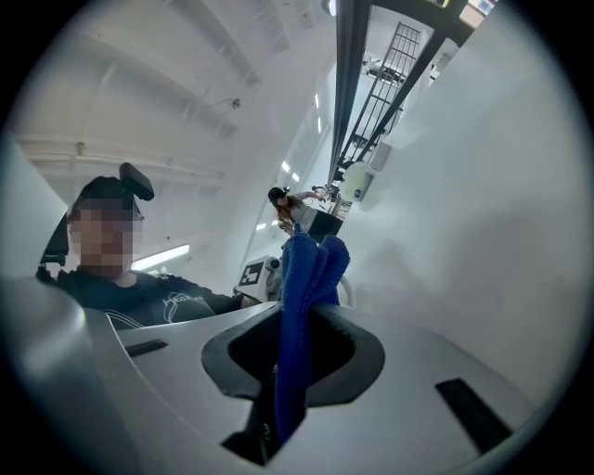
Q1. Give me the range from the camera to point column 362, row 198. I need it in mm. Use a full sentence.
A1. From where the picture was taken, point column 362, row 198 is about 468 mm away.

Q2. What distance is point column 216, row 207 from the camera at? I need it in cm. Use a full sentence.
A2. From the viewpoint of this photo, point column 216, row 207 is 341.6 cm away.

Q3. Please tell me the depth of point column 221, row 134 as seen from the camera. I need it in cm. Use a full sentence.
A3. From the lens, point column 221, row 134 is about 255.7 cm away.

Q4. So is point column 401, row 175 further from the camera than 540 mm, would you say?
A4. no

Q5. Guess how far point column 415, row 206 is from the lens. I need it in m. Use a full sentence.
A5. Point column 415, row 206 is at a depth of 0.158 m.

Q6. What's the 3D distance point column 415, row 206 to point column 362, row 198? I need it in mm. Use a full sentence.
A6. The 3D distance between point column 415, row 206 and point column 362, row 198 comes to 331 mm.

